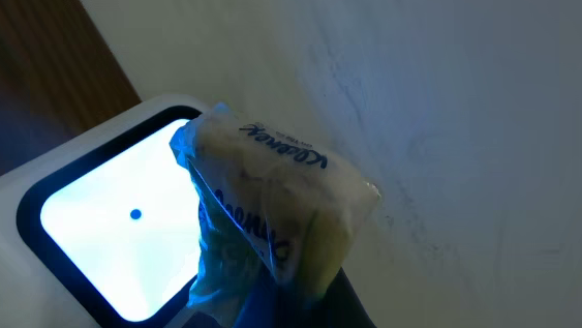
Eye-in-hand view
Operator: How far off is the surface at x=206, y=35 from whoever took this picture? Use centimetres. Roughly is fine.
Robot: 20
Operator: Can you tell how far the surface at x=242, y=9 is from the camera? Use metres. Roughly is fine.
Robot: 0.18
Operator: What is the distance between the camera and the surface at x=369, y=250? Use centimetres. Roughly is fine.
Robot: 22
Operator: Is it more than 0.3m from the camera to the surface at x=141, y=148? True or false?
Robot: false
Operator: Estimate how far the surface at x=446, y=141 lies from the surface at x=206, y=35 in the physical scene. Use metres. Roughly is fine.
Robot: 0.15
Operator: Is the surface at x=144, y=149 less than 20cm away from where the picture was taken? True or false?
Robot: true
